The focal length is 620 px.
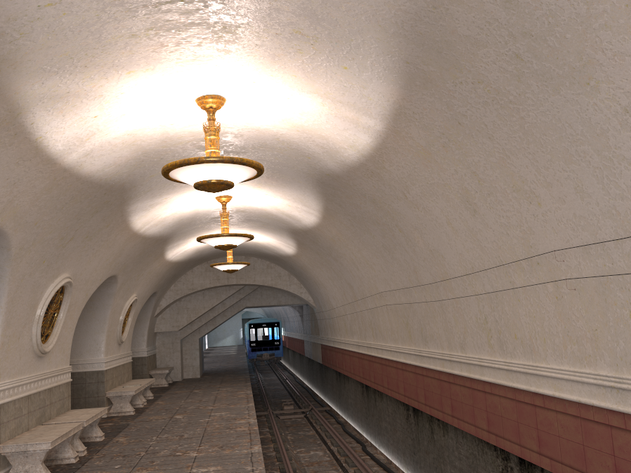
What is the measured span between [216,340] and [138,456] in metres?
48.9

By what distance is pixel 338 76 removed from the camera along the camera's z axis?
17.5 feet

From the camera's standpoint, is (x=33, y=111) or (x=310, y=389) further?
(x=310, y=389)

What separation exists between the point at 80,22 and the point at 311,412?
15931 millimetres

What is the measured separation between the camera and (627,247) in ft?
13.3

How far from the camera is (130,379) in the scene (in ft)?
53.1

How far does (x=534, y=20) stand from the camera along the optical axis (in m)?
3.47

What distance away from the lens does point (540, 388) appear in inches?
222

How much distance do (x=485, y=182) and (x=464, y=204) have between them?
0.66m

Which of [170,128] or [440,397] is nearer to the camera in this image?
[170,128]

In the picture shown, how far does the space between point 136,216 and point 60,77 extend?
5.39m

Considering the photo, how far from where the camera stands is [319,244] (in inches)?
514

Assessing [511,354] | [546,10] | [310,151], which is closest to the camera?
[546,10]

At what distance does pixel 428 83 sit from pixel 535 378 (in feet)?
9.48

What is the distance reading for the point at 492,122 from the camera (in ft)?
15.2

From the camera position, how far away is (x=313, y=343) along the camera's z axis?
76.5 feet

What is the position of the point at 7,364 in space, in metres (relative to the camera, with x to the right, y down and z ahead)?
(-3.84, 1.60, 7.73)

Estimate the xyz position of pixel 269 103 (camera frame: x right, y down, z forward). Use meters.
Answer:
(-0.47, -1.36, 6.34)

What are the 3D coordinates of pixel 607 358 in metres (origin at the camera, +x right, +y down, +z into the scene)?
(2.13, 0.89, 4.58)

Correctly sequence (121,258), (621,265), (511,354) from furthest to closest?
(121,258) → (511,354) → (621,265)

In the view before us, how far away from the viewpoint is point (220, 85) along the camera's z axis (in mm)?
5929

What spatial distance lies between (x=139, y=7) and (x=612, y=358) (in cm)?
418

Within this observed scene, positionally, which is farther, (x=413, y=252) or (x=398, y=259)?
(x=398, y=259)
